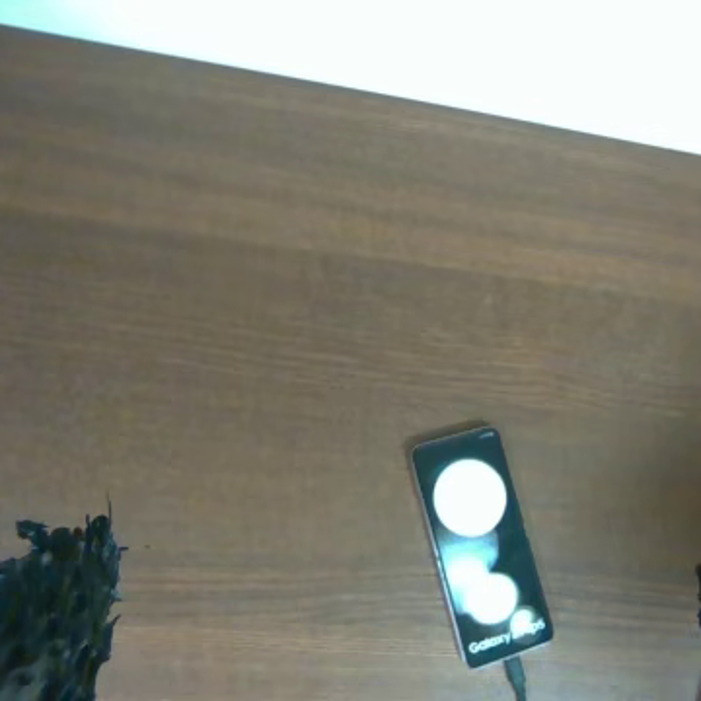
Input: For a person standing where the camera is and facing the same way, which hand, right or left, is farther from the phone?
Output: Left.
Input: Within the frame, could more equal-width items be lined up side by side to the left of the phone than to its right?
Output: Yes.
